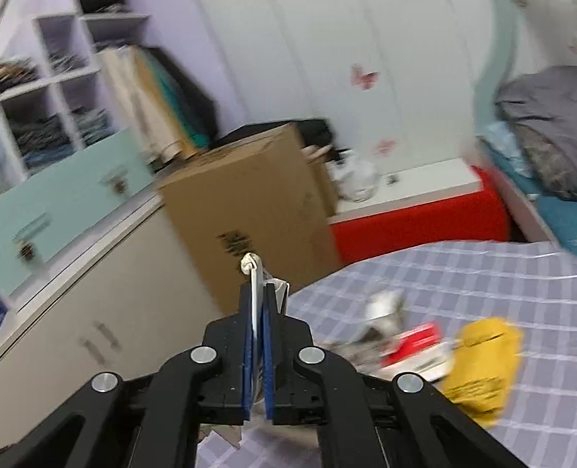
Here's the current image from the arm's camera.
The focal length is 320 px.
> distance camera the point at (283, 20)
1.23 m.
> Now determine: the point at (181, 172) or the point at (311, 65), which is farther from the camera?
The point at (311, 65).
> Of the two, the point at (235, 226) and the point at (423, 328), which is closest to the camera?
The point at (423, 328).
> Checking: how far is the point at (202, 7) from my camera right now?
1.25 m.
